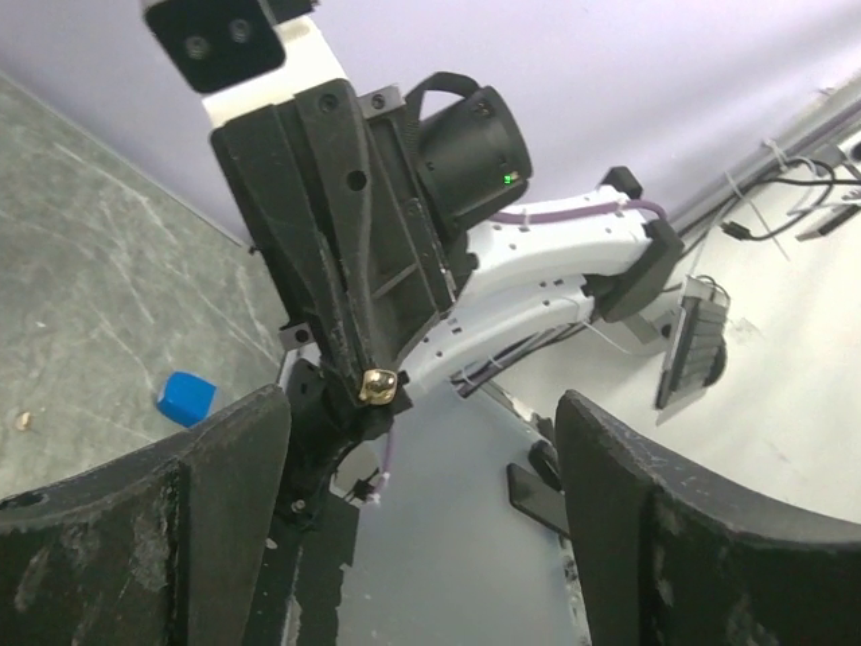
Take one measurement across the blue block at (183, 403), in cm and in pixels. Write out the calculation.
Real size ≈ 4.3 cm
Edges: (175, 421), (197, 377)
Size in the image = √((197 - 175)² + (421 - 377)²) = 49 px
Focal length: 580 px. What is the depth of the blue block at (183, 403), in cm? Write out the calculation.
Depth = focal length · real size / size in the image = 580 · 4.3 / 49 = 50.9 cm
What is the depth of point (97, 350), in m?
0.495
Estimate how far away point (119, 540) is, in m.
0.072
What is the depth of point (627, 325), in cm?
92.4
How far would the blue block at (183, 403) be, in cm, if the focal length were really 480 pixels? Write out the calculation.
Depth = focal length · real size / size in the image = 480 · 4.3 / 49 = 42.1 cm
